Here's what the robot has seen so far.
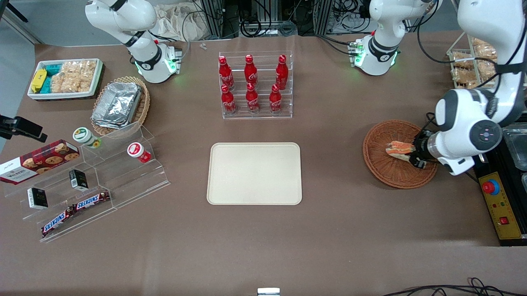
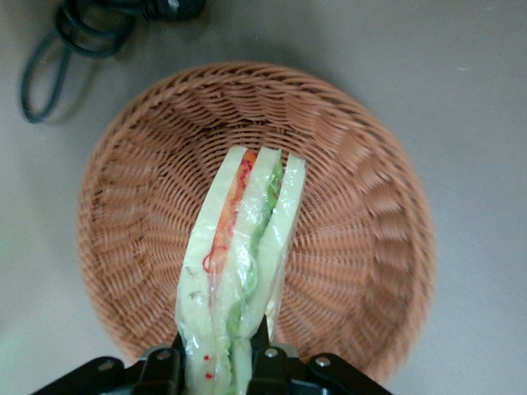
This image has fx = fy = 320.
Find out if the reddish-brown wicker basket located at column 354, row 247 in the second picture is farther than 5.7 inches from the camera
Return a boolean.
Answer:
True
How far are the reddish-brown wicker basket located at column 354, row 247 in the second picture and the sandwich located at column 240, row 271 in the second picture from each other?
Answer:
I get 5.8 inches.
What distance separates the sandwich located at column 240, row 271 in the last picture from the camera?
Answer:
5.6 inches, roughly.
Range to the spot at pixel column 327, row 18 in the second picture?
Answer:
Looks like 10.0 inches.
